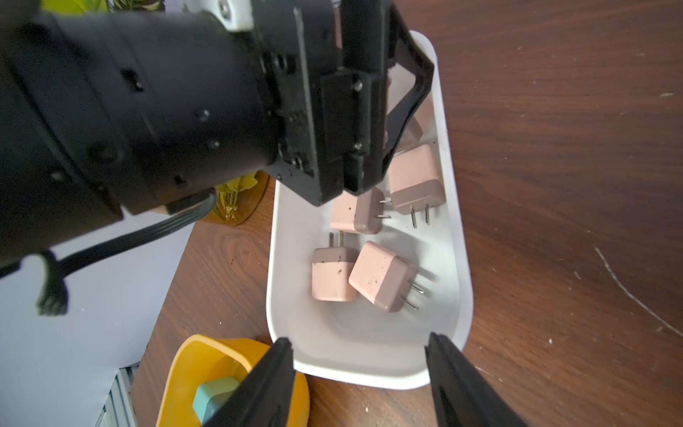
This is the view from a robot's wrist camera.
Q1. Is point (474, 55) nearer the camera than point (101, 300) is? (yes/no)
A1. yes

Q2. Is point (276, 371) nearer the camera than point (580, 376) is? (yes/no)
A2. yes

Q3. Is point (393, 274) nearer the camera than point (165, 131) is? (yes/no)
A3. no

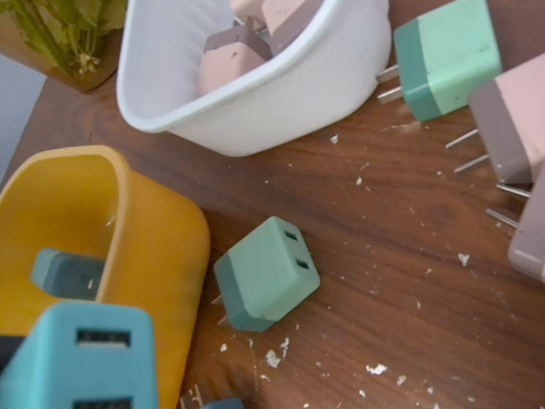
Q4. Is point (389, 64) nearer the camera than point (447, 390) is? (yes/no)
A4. no

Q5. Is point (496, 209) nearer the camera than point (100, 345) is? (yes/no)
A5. no

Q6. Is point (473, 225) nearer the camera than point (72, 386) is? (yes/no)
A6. no

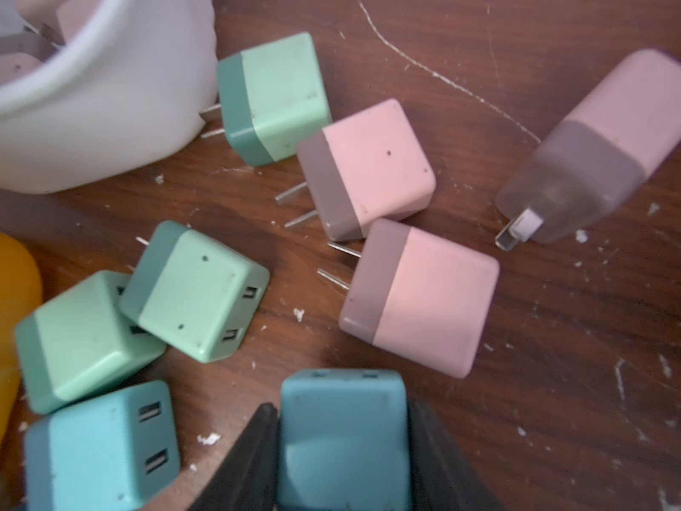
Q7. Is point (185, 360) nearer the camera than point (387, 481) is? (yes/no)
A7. no

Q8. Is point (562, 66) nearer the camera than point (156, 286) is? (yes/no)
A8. no

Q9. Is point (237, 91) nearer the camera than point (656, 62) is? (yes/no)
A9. no

